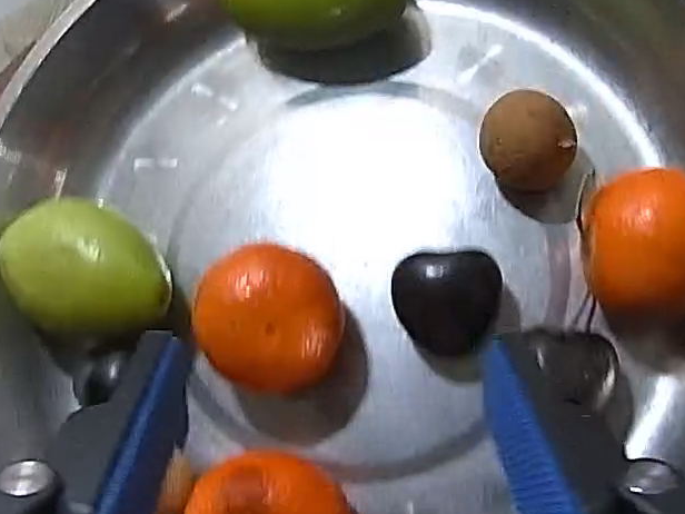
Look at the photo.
How wide must the gripper open to fit around the small brown kiwi at pixel (527, 128)?
[A] 1.2 cm [B] 4.8 cm [C] 2.5 cm
Answer:
C
What is the direct line distance between the small brown kiwi at pixel (527, 128) and the steel bowl at pixel (144, 104)?
[A] 12.2 cm [B] 22.4 cm [C] 6.6 cm
Answer:
A
Depth-wise, the small brown kiwi at pixel (527, 128) or the steel bowl: which comes first?
[A] the small brown kiwi [B] the steel bowl
Answer:
A
